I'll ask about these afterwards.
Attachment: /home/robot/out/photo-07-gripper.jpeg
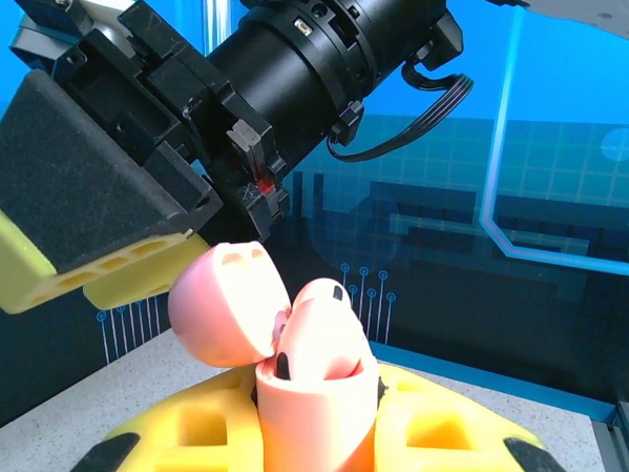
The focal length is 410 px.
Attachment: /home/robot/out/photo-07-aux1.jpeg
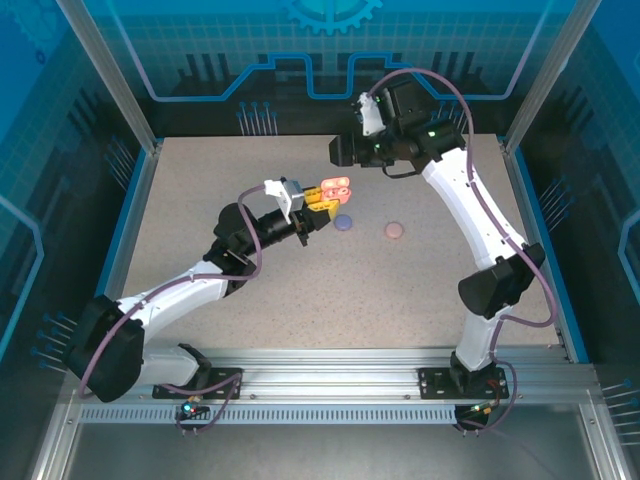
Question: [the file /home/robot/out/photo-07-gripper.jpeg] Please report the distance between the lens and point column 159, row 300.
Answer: ~74.2 cm.

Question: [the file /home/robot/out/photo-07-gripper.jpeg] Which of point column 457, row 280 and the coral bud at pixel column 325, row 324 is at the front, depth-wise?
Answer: The coral bud at pixel column 325, row 324.

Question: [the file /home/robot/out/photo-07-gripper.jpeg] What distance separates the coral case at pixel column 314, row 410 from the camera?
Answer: ~5.9 cm.

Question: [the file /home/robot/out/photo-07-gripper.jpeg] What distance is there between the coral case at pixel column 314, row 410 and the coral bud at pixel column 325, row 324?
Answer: ~1.4 cm.

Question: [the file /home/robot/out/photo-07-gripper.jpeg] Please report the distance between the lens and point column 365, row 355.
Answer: ~7.0 cm.

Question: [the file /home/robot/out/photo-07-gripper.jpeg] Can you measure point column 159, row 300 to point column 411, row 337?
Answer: ~46.4 cm.

